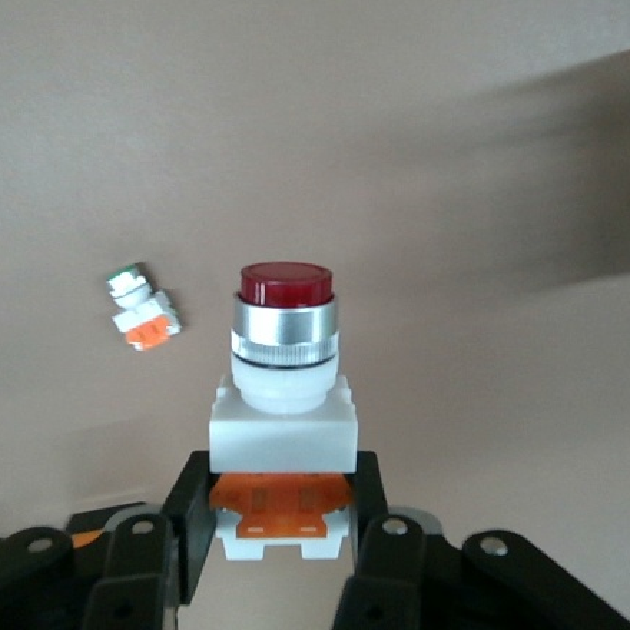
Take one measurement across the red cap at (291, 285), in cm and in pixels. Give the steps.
Real span ≈ 2.3 cm
Edge pixels: (241, 285), (331, 285)
Span in the image = 331 − 241 = 90 px
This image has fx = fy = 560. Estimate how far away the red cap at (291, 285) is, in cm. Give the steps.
Depth = focal length × real span / span in the image = 560 × 2.3 / 90 = 14.3 cm
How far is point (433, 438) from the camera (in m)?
0.501
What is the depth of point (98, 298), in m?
0.447
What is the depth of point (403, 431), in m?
0.497
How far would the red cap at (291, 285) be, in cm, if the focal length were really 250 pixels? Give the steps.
Depth = focal length × real span / span in the image = 250 × 2.3 / 90 = 6.4 cm
